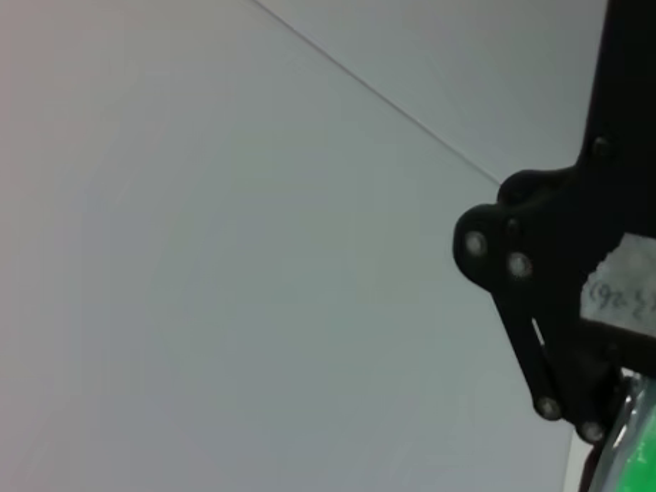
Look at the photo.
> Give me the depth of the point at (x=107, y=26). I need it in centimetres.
approx. 41.5 centimetres
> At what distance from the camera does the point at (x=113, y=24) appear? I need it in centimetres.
approx. 41.7 centimetres
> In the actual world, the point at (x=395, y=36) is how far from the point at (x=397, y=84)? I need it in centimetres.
approx. 3.2 centimetres
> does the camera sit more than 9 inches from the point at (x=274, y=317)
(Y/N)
Y
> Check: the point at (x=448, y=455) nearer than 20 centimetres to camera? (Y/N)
N
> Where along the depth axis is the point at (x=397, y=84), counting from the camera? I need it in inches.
approx. 19.3 inches
